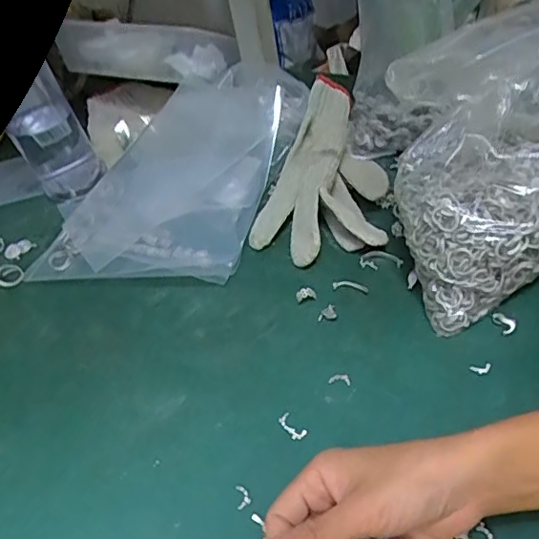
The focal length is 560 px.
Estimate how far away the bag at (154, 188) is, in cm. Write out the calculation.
Endpoints: (25, 279), (307, 89)
Actual size ≈ 33.1 cm
Size in the image = √((307 − 25)² + (279 − 89)²) = 340 px
Depth = focal length × actual size / size in the image = 560 × 33.1 / 340 = 54.5 cm
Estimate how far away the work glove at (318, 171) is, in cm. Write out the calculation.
Endpoints: (317, 76), (317, 256)
Actual size ≈ 16.4 cm
Size in the image = 256 − 76 = 180 px
Depth = focal length × actual size / size in the image = 560 × 16.4 / 180 = 51.0 cm
